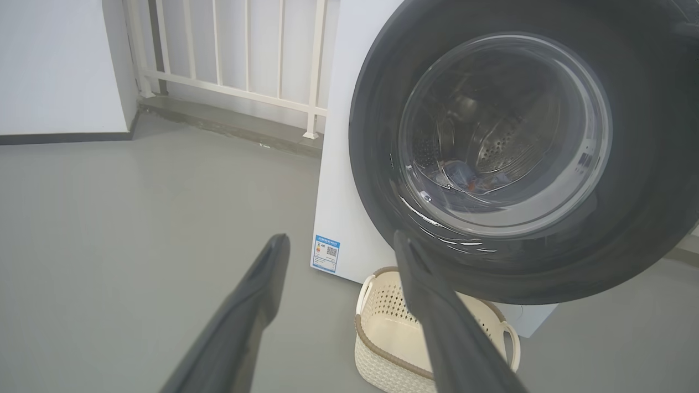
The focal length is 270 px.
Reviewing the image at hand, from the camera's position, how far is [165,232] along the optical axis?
0.75m

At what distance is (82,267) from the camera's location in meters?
0.61

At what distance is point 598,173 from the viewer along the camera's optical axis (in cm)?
40.6

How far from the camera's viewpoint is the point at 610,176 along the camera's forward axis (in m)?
0.39

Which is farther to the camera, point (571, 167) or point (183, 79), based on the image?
point (183, 79)

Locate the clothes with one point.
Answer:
[463, 177]

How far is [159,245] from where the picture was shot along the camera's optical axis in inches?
27.82

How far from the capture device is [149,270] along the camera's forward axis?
24.98 inches

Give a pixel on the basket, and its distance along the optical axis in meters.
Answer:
(378, 307), 0.619 meters

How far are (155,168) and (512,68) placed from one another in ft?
3.94

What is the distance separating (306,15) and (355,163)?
2.667ft

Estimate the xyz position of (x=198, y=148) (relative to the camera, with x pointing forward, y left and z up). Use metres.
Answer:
(1.220, 0.692, 0.218)

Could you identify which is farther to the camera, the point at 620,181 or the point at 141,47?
the point at 141,47

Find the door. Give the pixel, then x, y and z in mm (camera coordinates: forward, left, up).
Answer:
[383, 136], at (490, -63, 109)

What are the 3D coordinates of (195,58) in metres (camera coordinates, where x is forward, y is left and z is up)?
(1.196, 0.706, 0.634)

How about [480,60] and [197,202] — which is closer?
[480,60]

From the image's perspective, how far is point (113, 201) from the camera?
0.84 meters

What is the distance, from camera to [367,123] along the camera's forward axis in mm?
470

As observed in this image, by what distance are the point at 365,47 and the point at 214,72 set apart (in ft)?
3.51

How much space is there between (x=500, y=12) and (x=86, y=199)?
1.18 meters
